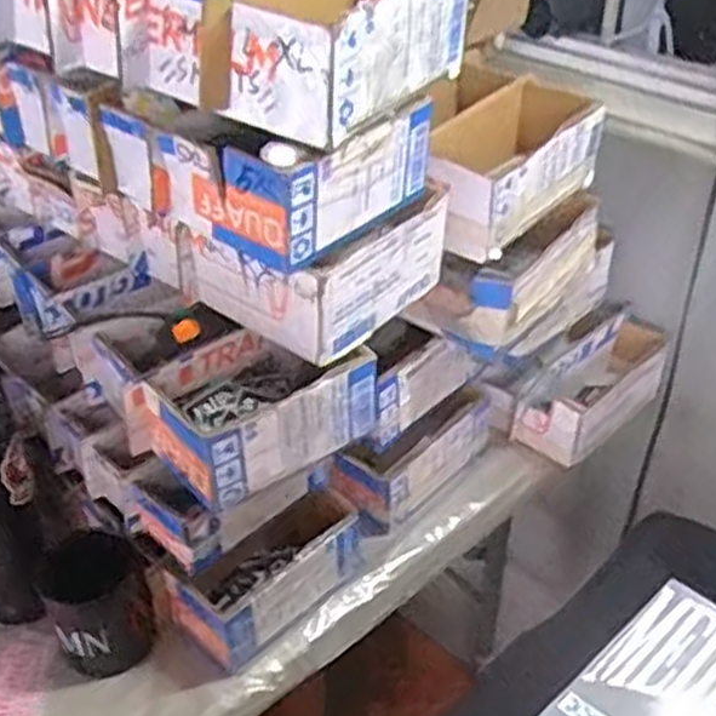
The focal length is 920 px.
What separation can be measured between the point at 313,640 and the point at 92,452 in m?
0.252

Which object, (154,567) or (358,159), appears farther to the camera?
(154,567)

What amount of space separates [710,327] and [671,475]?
6.25 inches

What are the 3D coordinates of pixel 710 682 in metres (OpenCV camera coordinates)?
(0.227, 0.210, 0.597)

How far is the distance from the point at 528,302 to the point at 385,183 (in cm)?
19.4

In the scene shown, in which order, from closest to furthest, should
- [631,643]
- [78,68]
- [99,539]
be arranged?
[631,643] < [78,68] < [99,539]

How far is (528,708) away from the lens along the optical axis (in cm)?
57.3

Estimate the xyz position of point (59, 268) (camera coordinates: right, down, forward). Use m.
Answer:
(-0.272, -0.082, 0.830)

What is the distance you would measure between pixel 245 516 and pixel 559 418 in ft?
1.124

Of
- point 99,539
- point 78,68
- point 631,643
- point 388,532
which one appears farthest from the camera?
point 388,532

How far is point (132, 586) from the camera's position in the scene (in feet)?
2.495

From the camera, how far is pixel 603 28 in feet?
3.543

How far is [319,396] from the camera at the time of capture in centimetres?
68.1

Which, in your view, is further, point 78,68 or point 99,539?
point 99,539

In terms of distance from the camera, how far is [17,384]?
825mm

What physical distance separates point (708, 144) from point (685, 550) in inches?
18.80

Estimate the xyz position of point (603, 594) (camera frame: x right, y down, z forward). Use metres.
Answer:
(0.172, 0.166, 0.648)

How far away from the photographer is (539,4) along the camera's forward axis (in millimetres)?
1037

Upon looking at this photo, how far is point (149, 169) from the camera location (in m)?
0.678

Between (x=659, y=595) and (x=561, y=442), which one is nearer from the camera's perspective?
(x=659, y=595)

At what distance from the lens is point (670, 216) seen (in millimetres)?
985

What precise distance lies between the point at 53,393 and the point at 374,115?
406mm

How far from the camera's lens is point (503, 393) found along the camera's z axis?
97.2 cm
